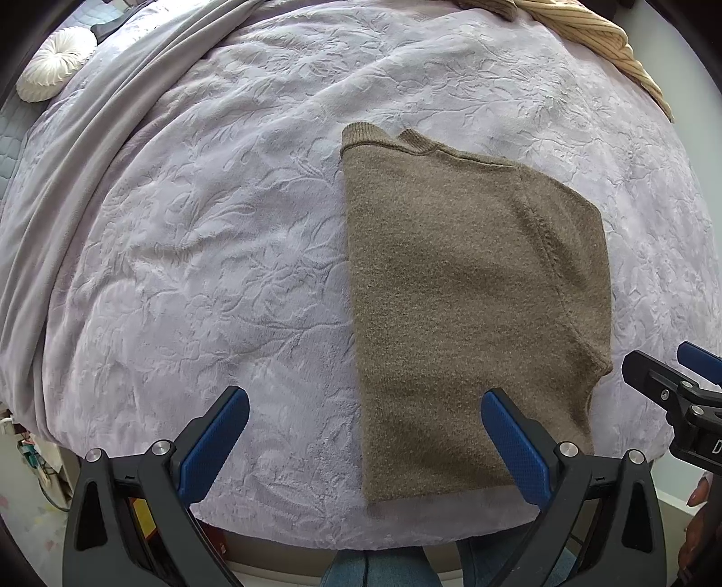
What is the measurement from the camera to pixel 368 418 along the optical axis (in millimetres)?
201

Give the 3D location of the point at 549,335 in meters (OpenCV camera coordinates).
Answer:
(0.160, 0.024, 0.200)

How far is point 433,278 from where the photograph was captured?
0.210 meters

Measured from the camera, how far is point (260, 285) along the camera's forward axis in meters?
0.250

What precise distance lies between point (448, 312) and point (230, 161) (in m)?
0.285

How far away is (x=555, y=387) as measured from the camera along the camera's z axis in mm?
196

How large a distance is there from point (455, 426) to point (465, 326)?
77 millimetres

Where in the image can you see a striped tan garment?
[600, 35]

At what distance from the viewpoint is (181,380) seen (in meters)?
0.238

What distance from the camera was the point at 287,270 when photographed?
25.2cm

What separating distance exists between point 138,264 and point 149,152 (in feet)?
0.614

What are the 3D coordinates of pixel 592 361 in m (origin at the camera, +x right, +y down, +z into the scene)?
(0.208, 0.049, 0.186)

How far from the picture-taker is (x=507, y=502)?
0.688ft

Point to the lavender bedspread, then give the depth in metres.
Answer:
(225, 235), 0.259 metres

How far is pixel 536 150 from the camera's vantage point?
264mm

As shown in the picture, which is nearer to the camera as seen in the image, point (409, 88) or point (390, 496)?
point (390, 496)

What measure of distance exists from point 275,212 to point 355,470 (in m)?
0.260

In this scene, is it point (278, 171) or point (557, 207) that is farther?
point (278, 171)

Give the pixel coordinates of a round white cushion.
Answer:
(49,67)

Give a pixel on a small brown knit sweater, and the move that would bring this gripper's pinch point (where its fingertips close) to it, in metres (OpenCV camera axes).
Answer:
[469,294], offset (0.084, -0.045, 0.078)

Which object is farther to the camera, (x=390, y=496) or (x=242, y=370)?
(x=242, y=370)
